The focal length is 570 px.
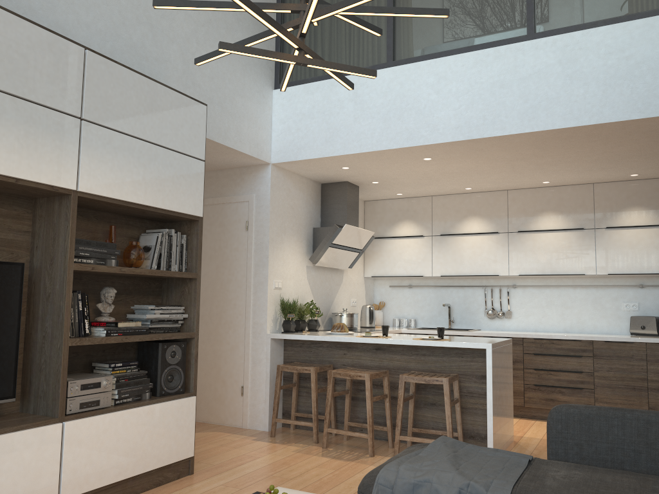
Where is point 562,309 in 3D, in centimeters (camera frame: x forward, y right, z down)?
(620, 253, 68)

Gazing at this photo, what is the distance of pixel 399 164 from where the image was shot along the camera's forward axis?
5212mm

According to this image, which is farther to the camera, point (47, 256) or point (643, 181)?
point (643, 181)

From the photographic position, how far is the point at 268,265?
17.0 ft

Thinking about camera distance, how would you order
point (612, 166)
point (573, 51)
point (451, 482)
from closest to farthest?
point (451, 482), point (573, 51), point (612, 166)

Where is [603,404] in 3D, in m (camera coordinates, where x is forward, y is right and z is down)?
(5.41, 2.60, 1.49)

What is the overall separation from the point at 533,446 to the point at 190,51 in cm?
412

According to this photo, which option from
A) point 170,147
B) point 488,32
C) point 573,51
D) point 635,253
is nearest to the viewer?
point 170,147

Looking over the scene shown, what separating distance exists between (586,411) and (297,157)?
3.27m

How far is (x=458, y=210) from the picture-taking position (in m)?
6.52

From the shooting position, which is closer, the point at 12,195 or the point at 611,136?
the point at 12,195

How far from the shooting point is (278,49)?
5.37m

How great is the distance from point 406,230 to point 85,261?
4.32 metres

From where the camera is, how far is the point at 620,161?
500cm

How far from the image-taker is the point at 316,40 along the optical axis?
5210mm

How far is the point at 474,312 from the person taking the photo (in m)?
6.64

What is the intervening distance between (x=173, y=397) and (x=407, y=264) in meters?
3.76

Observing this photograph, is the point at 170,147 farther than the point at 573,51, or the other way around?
the point at 573,51

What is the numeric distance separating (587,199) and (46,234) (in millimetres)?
5066

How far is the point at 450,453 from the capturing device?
100.0 inches

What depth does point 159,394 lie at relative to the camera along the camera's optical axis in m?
3.56

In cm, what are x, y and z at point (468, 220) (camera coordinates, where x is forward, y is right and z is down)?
(645, 157, -30)

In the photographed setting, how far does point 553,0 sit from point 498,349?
8.69 ft
